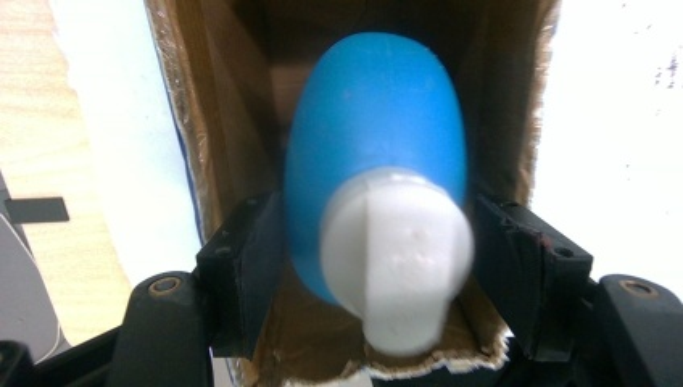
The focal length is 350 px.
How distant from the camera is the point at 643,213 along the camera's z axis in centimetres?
29.5

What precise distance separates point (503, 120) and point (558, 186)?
217 millimetres

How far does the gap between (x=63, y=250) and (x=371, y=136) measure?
1.056 ft

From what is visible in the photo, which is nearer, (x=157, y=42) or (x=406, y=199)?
(x=406, y=199)

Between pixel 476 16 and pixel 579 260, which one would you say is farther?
pixel 476 16

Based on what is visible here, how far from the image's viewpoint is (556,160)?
27.4 cm

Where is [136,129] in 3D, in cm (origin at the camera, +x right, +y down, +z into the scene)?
(-14.7, -4.6, 25.0)

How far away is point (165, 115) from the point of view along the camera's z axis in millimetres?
247

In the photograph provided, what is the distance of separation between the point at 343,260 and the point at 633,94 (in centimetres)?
30.9

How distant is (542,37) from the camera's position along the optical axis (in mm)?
89

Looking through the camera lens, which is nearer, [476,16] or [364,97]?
[364,97]

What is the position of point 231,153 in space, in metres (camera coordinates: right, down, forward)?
(-0.037, -0.013, 0.119)

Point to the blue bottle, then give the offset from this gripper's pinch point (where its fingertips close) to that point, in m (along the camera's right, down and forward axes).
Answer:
(374, 162), offset (-0.004, -0.013, -0.043)

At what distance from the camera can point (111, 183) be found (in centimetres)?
26.4

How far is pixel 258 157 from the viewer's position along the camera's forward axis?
15.6 cm

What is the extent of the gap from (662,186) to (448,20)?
0.899 ft

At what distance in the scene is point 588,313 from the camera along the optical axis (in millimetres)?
64

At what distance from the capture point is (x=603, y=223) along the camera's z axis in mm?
295
